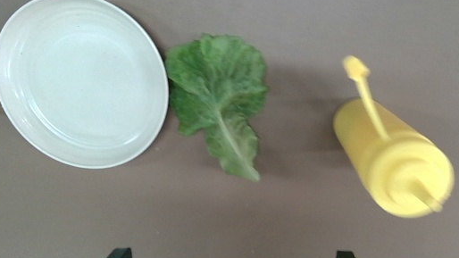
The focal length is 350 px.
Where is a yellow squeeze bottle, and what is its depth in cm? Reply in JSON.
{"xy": [396, 163], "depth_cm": 25.1}
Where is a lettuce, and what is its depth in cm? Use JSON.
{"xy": [221, 96], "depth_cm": 39.2}
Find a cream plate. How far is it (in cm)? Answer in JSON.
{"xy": [80, 79], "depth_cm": 40.5}
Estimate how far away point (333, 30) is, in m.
0.39
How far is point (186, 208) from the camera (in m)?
0.46
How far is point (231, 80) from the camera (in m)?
0.39
